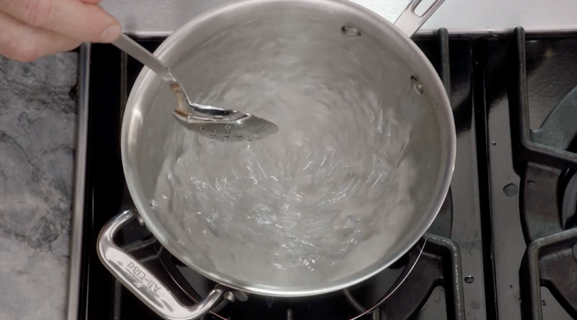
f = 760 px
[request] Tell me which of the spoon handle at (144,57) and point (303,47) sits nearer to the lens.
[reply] Should be the spoon handle at (144,57).
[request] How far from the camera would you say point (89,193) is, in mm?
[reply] The depth is 545 mm.
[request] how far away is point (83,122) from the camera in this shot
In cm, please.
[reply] Maybe 54.9 cm.
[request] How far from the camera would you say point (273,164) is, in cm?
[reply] The camera is 61.3 cm from point (273,164).
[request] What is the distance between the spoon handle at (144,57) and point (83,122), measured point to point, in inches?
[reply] 3.9 in
